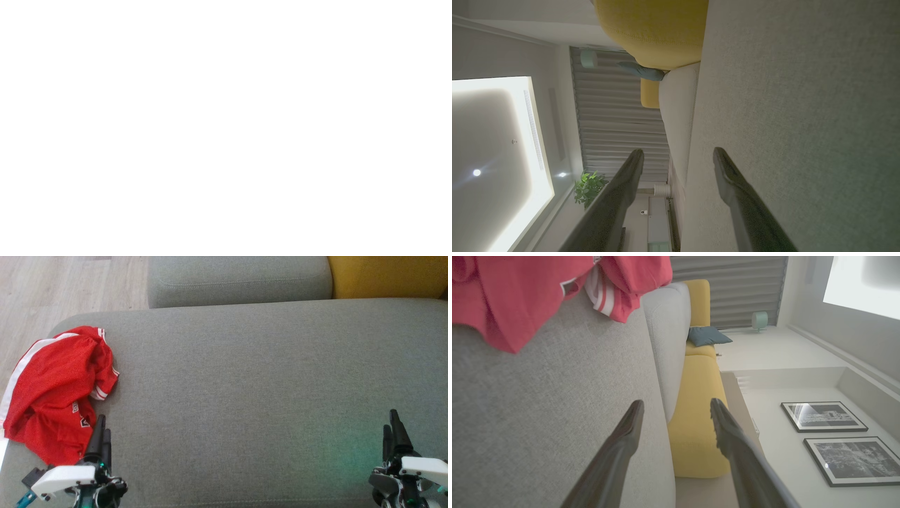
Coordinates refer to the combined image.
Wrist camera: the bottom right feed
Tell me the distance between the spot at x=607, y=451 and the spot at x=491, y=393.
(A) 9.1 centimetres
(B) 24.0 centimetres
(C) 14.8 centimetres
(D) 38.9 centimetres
A
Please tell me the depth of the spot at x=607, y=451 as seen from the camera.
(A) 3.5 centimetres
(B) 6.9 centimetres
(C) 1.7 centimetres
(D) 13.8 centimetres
B
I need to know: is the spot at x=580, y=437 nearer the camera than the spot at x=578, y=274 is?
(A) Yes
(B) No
B
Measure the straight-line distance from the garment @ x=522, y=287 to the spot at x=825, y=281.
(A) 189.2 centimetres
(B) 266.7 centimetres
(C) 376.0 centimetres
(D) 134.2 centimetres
C
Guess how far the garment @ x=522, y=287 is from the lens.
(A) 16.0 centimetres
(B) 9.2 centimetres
B
